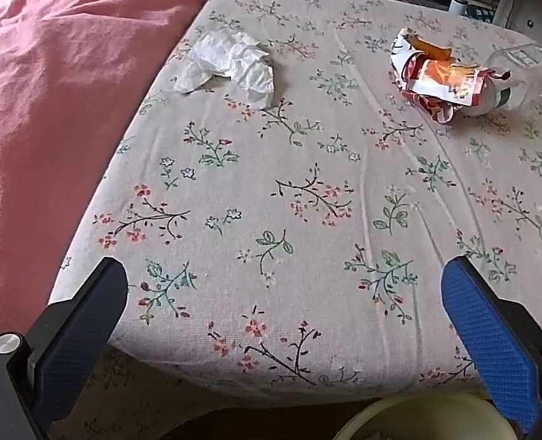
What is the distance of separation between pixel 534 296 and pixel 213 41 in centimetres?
35.0

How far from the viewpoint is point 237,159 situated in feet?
0.880

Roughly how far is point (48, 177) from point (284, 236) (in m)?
0.159

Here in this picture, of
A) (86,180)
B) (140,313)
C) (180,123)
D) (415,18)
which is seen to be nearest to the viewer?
(140,313)

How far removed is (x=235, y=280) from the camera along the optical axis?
0.212m

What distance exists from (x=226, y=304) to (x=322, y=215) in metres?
0.085

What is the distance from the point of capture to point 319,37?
386 mm

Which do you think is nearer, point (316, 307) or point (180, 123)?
point (316, 307)

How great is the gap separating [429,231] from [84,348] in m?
0.221

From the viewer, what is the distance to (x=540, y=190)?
27.3 centimetres

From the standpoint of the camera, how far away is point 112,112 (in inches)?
11.01

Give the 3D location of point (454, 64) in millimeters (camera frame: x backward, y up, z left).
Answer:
(-300, 133, -164)

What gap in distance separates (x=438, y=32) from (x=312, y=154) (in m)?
0.301

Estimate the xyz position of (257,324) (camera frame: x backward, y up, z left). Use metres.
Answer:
(-0.197, -0.054, 0.007)

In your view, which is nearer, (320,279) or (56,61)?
(320,279)

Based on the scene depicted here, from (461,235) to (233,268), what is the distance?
0.495 feet

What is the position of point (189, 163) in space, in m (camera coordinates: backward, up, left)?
(-0.261, 0.037, 0.055)

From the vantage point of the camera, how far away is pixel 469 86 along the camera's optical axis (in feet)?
0.933

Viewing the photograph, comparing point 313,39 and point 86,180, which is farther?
point 313,39

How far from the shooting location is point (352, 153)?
0.923 feet

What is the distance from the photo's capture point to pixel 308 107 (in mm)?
311

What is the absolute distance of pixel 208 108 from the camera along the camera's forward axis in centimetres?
29.8

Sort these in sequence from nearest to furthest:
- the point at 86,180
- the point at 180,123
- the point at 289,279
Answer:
the point at 289,279 → the point at 86,180 → the point at 180,123
